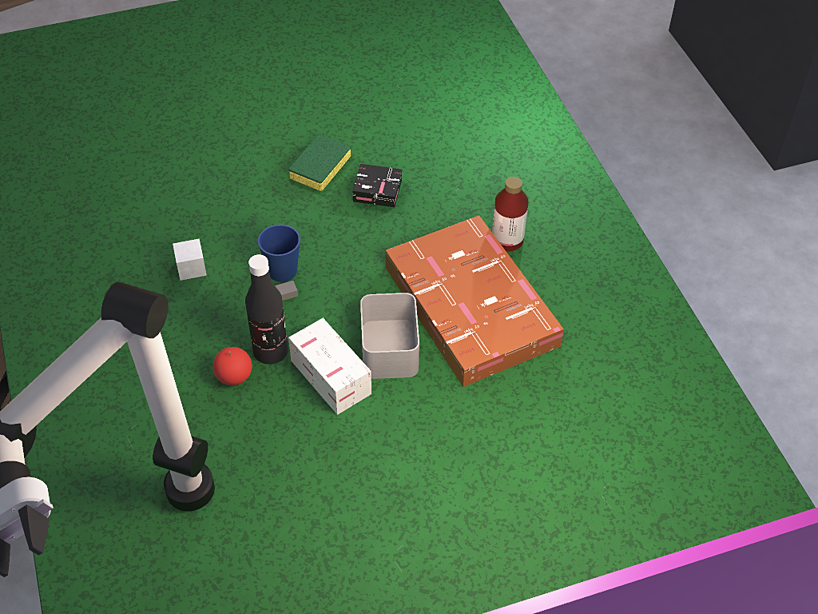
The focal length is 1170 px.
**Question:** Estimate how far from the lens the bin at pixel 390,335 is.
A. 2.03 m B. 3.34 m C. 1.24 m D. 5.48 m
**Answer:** A.

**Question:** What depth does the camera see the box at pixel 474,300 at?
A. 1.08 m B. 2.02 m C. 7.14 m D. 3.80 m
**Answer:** B.

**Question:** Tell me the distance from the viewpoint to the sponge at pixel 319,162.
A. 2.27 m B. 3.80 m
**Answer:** A.

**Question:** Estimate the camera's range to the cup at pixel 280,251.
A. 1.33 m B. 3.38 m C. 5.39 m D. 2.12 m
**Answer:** D.

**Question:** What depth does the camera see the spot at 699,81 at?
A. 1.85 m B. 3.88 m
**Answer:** B.

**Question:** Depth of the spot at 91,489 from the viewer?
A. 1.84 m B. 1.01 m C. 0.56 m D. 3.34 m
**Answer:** A.

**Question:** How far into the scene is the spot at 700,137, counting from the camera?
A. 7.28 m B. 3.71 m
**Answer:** B.

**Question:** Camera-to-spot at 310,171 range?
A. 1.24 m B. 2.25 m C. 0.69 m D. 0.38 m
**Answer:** B.

